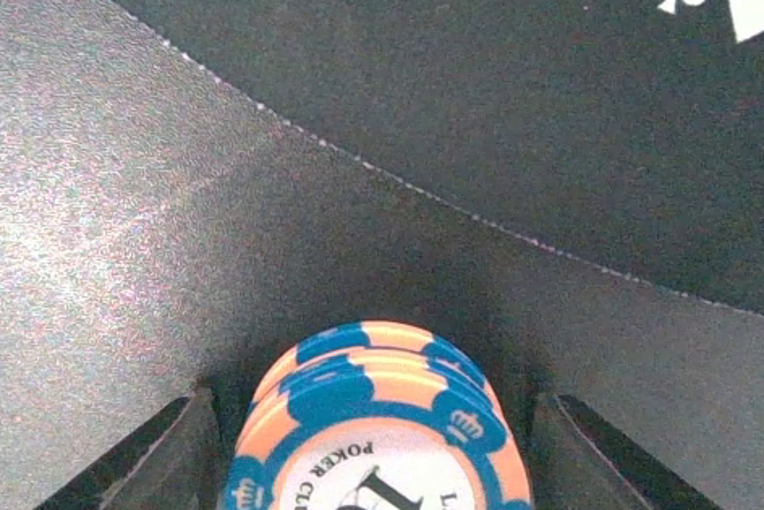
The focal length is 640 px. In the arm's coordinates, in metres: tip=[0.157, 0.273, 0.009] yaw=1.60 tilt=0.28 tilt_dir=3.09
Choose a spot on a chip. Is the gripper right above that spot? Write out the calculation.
Chip: pixel (376, 478)
Spot straight below the gripper: (376, 429)
Error right in the image ≈ 0.000 m
Error up in the image ≈ 0.002 m
Image right, in the arm's axes = (cos(yaw), sin(yaw)) = (cos(1.60), sin(1.60)) = (-0.029, 1.000)
Image up, in the arm's axes = (-sin(yaw), cos(yaw)) = (-1.000, -0.029)
Move = error right * image right + error up * image up = 0.000 * (-0.029, 1.000) + 0.002 * (-1.000, -0.029) = (-0.002, 0.000) m
Goal = tip + move = (0.157, 0.273) + (-0.002, 0.000) = (0.155, 0.273) m
Length of the move = sqrt((-0.002)^2 + 0.000^2) = 0.002 m
Lined up (within 0.02 m)? 0.002 < 0.02, so yes
